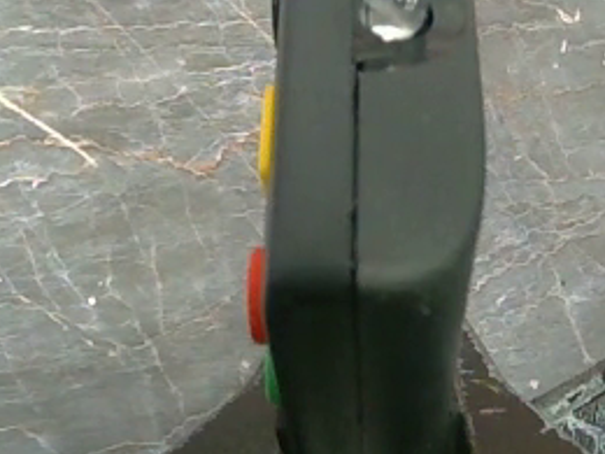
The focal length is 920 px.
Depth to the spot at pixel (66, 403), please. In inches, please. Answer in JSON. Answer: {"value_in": 8.6}
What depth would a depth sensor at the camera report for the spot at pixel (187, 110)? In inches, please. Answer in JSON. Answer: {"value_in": 10.7}
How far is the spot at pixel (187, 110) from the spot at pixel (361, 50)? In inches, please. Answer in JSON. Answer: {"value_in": 8.3}
